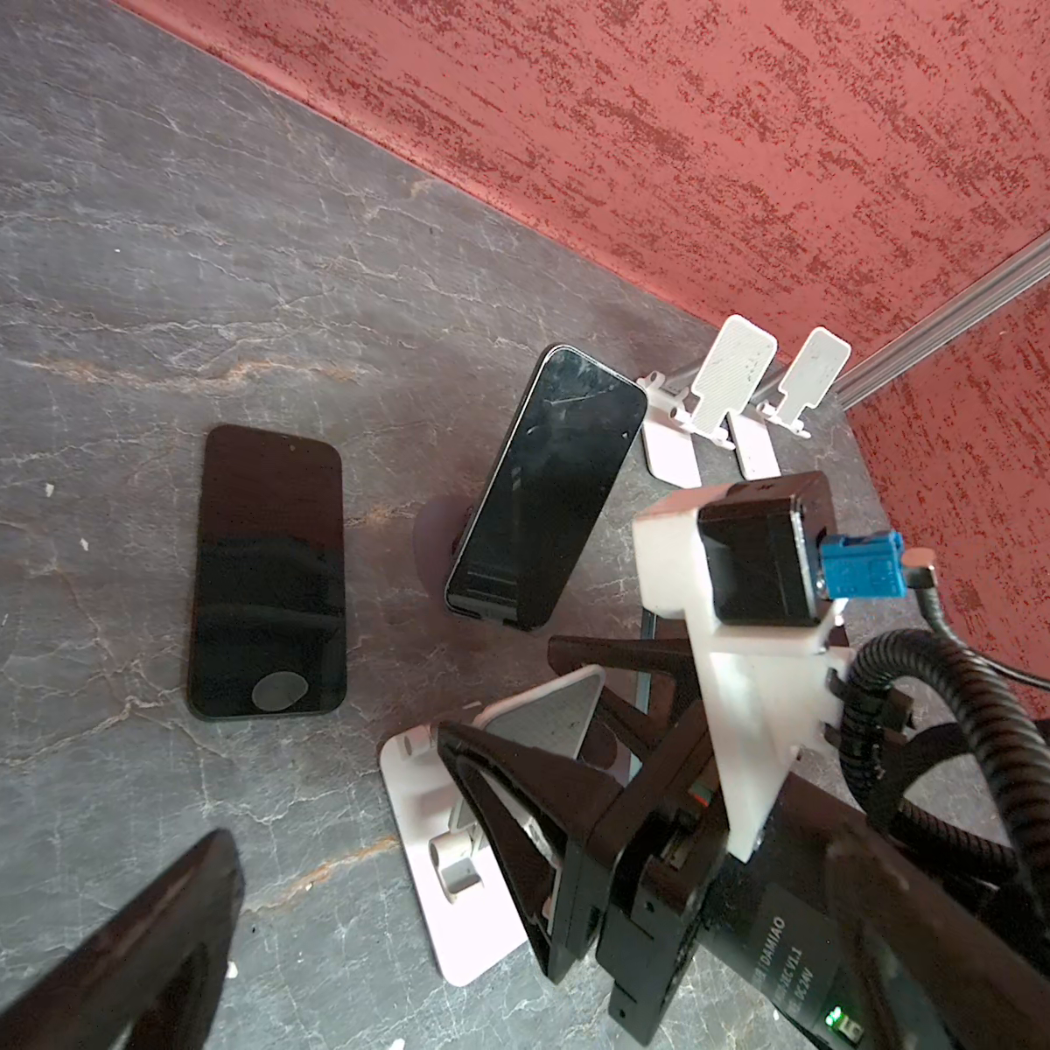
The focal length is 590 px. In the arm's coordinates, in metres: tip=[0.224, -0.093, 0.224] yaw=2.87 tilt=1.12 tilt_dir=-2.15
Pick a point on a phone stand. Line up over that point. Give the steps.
Phone stand: pixel (419, 799)
Spot straight below the gripper: (247, 903)
Error right in the image ≈ 0.074 m
Error up in the image ≈ 0.044 m
Image right, in the arm's axes = (cos(yaw), sin(yaw)) = (cos(2.87), sin(2.87)) = (-0.963, 0.268)
Image up, in the arm's axes = (-sin(yaw), cos(yaw)) = (-0.268, -0.963)
Move = error right * image right + error up * image up = 0.074 * (-0.963, 0.268) + 0.044 * (-0.268, -0.963) = (-0.083, -0.023) m
New position = tip + move = (0.224, -0.093) + (-0.083, -0.023) = (0.141, -0.116) m
Length of the move = sqrt((-0.083)^2 + (-0.023)^2) = 0.086 m
Already lined up (within 0.02 m)? 0.086 >= 0.02, so no
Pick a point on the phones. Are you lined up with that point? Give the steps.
Phones: pixel (266, 572)
Spot straight below the gripper: (247, 903)
Error right in the image ≈ -0.024 m, ignoring height (the point only appears right of the landing spot because of the viewpoint)
Error up in the image ≈ 0.136 m
Image right, in the arm's axes = (cos(yaw), sin(yaw)) = (cos(2.87), sin(2.87)) = (-0.963, 0.268)
Image up, in the arm's axes = (-sin(yaw), cos(yaw)) = (-0.268, -0.963)
Move = error right * image right + error up * image up = -0.024 * (-0.963, 0.268) + 0.136 * (-0.268, -0.963) = (-0.013, -0.137) m
New position = tip + move = (0.224, -0.093) + (-0.013, -0.137) = (0.211, -0.230) m
Length of the move = sqrt((-0.013)^2 + (-0.137)^2) = 0.138 m
Lined up (within 0.02 m)? 0.138 >= 0.02, so no
